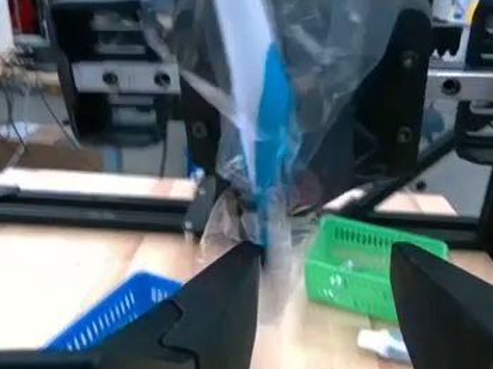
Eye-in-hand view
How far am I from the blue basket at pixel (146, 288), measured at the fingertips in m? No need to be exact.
0.36 m

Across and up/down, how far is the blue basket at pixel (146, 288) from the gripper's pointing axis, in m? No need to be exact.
left by 0.14 m; down by 0.18 m

